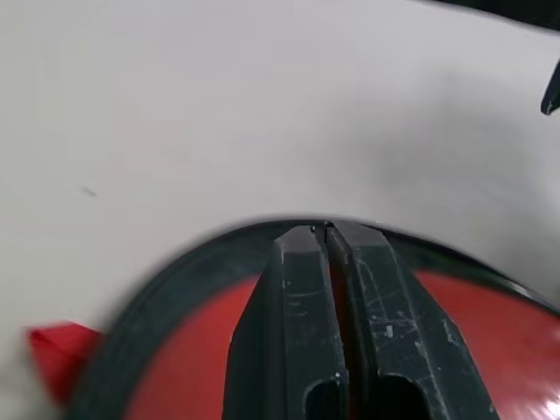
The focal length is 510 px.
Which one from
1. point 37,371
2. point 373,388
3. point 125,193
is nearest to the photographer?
point 373,388

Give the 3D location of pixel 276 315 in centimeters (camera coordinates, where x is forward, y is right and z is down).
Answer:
(6.9, -0.1, 1.4)

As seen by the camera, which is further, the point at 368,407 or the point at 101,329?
the point at 101,329

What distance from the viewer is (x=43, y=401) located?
5.72 inches

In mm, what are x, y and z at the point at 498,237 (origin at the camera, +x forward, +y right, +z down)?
(251, 107, 14)

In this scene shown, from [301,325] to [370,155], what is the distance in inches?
9.00

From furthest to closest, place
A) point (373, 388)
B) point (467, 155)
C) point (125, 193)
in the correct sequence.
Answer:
point (467, 155) → point (125, 193) → point (373, 388)

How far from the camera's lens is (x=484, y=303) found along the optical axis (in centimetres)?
19.2

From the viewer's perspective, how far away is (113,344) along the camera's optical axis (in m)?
0.154

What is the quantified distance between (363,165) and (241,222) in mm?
88

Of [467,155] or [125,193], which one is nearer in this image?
[125,193]

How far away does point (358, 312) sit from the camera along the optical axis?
70 mm

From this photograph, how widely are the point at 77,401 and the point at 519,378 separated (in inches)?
5.43

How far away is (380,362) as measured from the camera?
0.204 ft

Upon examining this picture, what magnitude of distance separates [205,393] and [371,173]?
161 mm

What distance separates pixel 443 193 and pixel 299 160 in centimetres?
7.8

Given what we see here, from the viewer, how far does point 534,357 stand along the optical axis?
17.7 cm

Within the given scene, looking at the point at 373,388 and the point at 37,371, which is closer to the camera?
the point at 373,388

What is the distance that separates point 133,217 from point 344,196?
10.1 centimetres

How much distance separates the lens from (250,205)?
232 millimetres

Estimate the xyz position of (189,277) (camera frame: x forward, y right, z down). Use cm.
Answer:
(17.4, -3.1, 2.3)

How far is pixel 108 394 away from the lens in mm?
143

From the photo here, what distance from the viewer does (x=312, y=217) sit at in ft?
0.767
